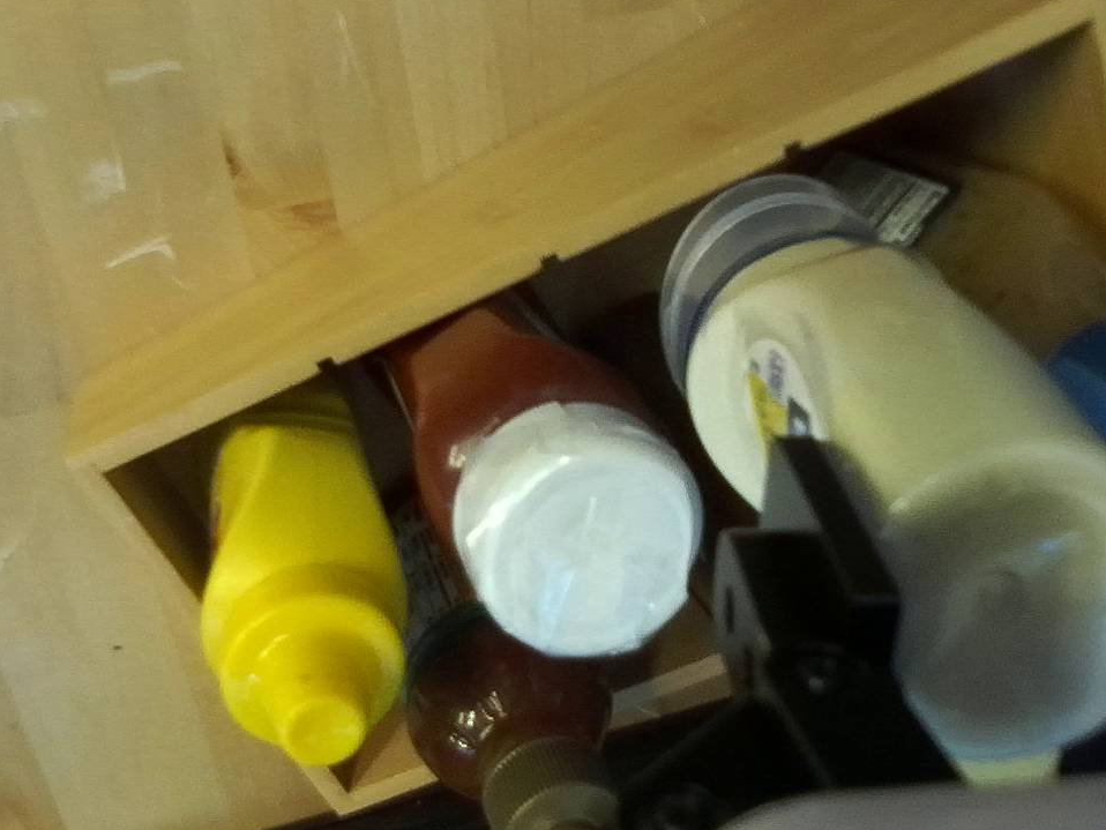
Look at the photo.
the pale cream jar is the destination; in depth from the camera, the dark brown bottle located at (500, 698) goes closer
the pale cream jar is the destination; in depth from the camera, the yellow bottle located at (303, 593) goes closer
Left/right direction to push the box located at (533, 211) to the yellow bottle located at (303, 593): left.
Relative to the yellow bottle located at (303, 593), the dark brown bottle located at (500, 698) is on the right in the image.
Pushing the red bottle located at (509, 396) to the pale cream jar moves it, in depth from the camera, closer
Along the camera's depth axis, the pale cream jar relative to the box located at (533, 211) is closer.
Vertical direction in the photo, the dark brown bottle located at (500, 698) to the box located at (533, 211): up.
